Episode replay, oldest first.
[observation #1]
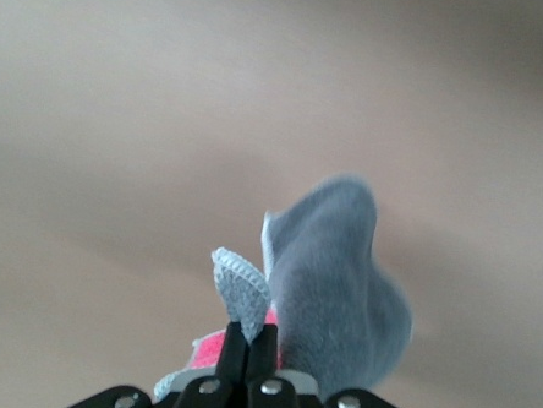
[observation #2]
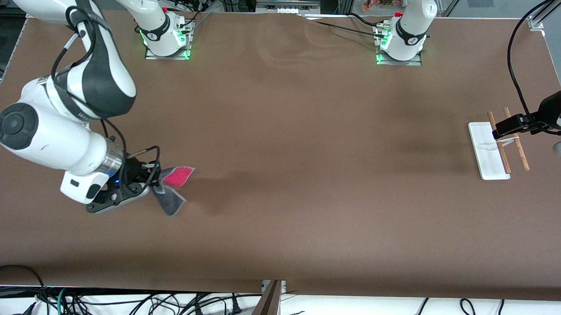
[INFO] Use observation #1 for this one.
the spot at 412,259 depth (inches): 17.6
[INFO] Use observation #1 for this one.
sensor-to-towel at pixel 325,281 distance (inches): 7.2
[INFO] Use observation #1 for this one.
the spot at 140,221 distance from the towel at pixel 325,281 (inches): 13.4
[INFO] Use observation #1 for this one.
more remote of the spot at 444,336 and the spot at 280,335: spot at 444,336
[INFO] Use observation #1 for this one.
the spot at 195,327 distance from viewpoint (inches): 19.2
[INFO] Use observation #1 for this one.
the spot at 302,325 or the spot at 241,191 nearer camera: spot at 302,325
